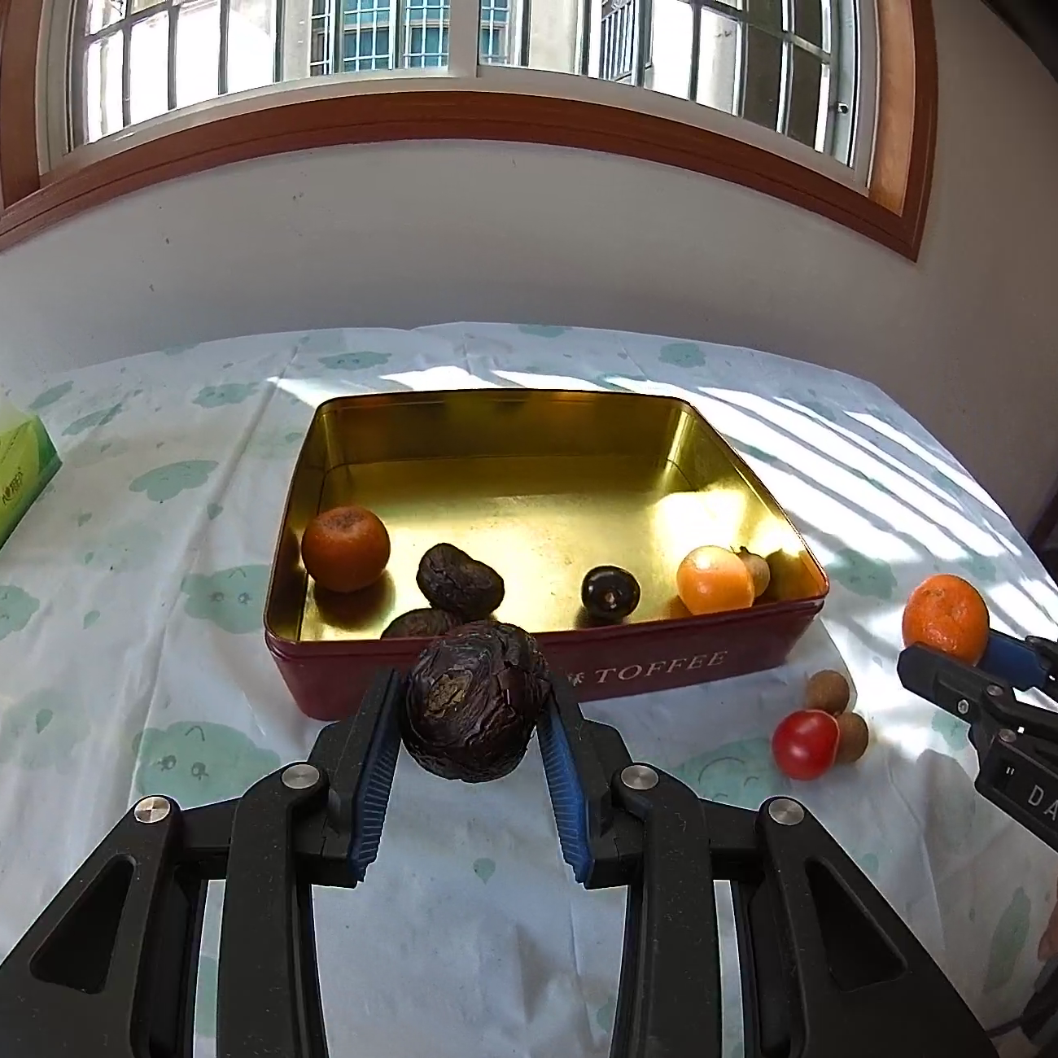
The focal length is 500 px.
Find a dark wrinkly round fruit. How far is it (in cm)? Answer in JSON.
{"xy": [474, 700], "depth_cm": 10.1}
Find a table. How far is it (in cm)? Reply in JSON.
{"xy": [82, 651], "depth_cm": 19.9}
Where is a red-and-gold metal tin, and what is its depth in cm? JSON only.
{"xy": [627, 671], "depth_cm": 18.5}
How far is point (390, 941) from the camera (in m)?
0.127
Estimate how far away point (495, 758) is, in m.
0.100
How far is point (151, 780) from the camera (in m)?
0.159
